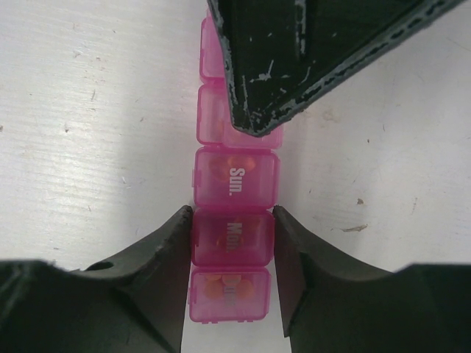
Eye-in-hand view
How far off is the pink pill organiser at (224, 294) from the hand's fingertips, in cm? 4.0
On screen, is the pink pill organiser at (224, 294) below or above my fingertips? below
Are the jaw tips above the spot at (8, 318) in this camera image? yes
